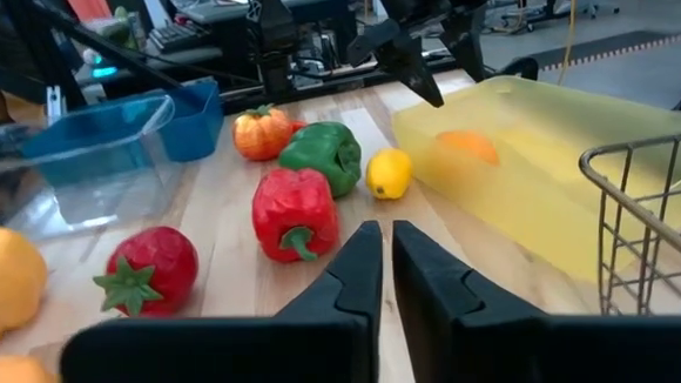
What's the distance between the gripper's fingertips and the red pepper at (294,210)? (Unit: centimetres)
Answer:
The gap is 20.1 cm.
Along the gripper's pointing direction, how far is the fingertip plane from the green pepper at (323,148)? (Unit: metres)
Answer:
I'd say 0.273 m.
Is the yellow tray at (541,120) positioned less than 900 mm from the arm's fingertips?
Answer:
yes
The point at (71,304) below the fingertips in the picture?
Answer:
Yes.
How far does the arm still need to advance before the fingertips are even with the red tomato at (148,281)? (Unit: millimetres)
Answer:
133 mm from the fingertips.
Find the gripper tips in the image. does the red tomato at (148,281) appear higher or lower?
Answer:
The red tomato at (148,281) is lower in the image.
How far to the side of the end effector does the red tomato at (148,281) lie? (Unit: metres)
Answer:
My estimate is 0.157 m to the left.
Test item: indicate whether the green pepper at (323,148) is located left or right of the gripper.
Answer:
From what I can see, left.
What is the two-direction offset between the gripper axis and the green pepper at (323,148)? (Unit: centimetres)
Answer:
It's 3.9 cm to the left and 5.5 cm down.
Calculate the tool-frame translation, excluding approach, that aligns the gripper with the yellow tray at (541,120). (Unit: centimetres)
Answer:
In gripper coordinates, pointing the fingers straight at the yellow tray at (541,120) calls for a shift of 22.4 cm to the right and 4.6 cm down.
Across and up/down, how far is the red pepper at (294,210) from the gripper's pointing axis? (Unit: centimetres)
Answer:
The sideways and vertical offset from the gripper's axis to the red pepper at (294,210) is 5.6 cm to the left and 7.7 cm down.
